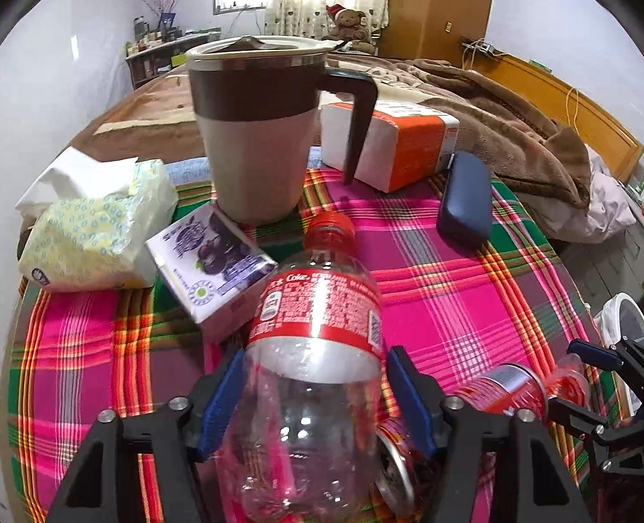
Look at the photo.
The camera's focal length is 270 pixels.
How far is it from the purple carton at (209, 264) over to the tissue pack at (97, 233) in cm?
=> Around 8.3 cm, point to point.
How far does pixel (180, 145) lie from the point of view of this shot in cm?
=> 39.2 cm.
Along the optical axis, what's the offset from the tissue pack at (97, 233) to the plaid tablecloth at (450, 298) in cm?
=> The plaid tablecloth at (450, 298) is farther by 5.3 cm.
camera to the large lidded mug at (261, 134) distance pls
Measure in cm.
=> About 13.7 cm.
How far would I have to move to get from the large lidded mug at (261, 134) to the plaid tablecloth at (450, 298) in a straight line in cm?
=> Approximately 16.4 cm.
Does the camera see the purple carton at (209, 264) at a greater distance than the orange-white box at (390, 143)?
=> nope
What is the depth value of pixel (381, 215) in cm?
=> 21.6 cm or so.
